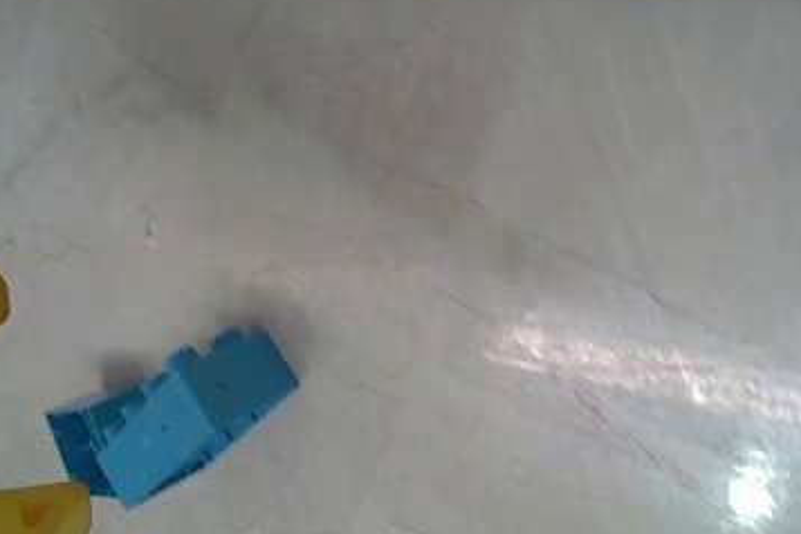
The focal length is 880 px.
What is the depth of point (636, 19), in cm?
15.5
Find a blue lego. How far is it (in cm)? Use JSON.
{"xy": [135, 440], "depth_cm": 24.8}
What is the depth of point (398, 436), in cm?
22.5
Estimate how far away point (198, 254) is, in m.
0.26
